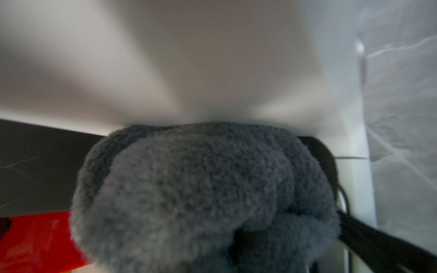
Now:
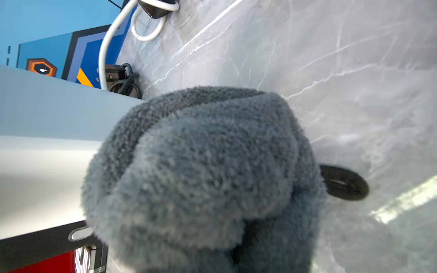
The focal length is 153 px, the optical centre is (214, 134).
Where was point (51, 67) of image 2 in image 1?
out of view
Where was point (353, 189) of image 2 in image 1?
moved
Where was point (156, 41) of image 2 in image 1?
out of view
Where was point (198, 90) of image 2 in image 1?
moved
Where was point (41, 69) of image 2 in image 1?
out of view
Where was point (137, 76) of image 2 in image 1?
out of view
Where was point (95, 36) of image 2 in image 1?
out of view
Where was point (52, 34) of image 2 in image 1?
out of view
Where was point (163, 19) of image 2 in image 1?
out of view
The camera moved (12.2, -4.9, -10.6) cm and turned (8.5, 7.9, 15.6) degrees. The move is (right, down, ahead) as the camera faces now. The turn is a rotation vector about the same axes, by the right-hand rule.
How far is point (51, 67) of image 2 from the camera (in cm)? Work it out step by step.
Match in image 1: out of view, so can't triangulate
Depth by eye: about 33.5 cm
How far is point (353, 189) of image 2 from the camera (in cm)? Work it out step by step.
Match in image 1: it moved, so can't triangulate
Depth by eye: about 8.9 cm
